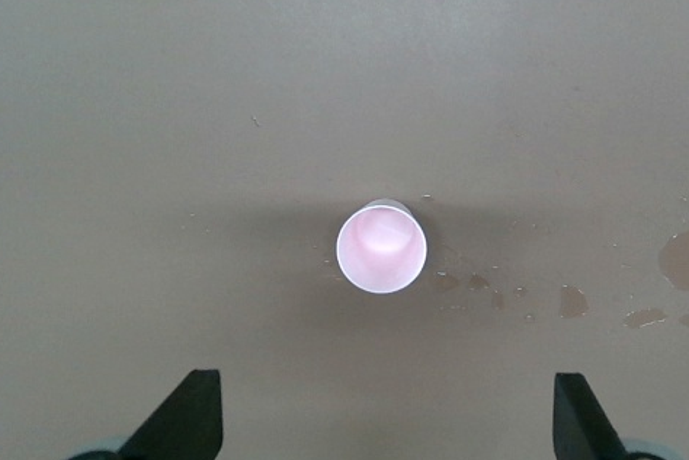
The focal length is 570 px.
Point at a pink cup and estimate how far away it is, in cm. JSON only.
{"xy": [381, 242], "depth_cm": 55.3}
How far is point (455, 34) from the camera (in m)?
0.532
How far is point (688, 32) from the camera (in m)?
0.539
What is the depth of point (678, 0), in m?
0.534
